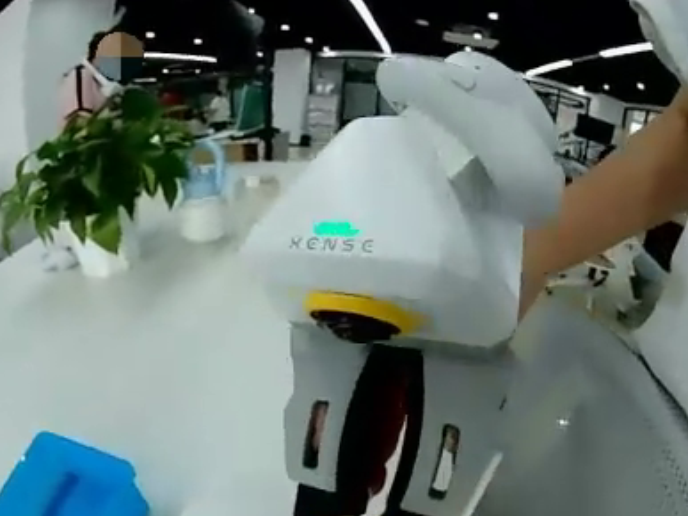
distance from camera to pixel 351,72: 227.5 inches
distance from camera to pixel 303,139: 244.5 inches
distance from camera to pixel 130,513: 7.9 inches
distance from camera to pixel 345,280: 3.0 inches
